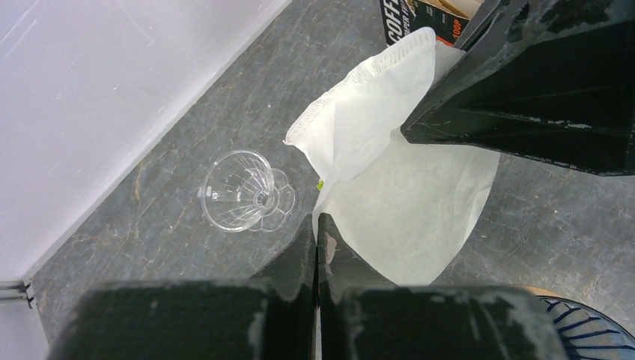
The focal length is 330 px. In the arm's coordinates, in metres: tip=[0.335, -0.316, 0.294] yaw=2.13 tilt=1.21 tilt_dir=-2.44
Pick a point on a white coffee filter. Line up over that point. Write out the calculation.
White coffee filter: pixel (403, 202)
Spot straight below the gripper: (397, 259)
Error right in the picture ≈ 0.037 m
Error up in the picture ≈ 0.010 m
Picture right, in the arm's axes = (cos(yaw), sin(yaw)) = (cos(2.13), sin(2.13)) = (-0.531, 0.848)
Picture up, in the arm's axes = (-sin(yaw), cos(yaw)) = (-0.848, -0.531)
Move = error right × picture right + error up × picture up = 0.037 × (-0.531, 0.848) + 0.010 × (-0.848, -0.531) = (-0.028, 0.026) m
Target = tip + move = (0.335, -0.316) + (-0.028, 0.026) = (0.307, -0.290) m
Length of the move = √((-0.028)² + 0.026²) = 0.038 m
Lined up before moving (within 0.02 m)? 0.038 ≥ 0.02, so no
